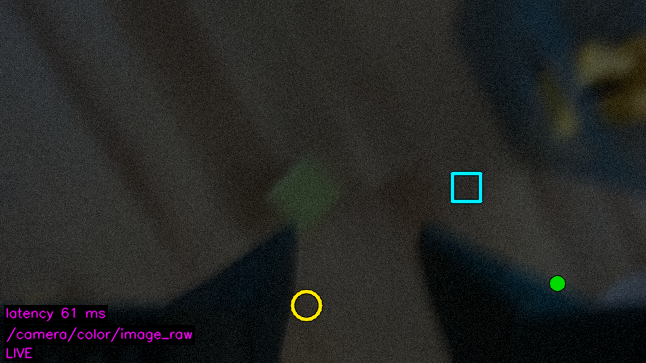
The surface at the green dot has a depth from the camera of 23 centimetres.
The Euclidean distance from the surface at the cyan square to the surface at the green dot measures 10 centimetres.
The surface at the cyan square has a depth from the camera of 22 centimetres.
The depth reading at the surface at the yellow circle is 22 centimetres.
